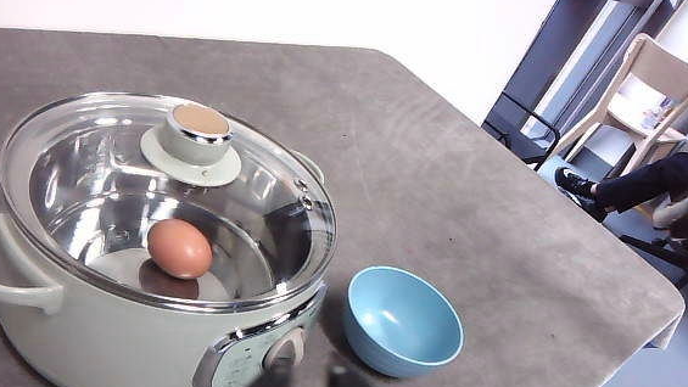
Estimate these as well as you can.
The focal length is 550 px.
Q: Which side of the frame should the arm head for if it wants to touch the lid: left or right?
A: left
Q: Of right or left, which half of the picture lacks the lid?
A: right
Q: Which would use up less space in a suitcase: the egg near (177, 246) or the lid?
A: the egg
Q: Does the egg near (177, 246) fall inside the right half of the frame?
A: no
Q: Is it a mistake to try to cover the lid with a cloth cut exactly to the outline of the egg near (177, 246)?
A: yes
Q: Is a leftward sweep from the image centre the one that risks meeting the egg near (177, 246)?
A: yes
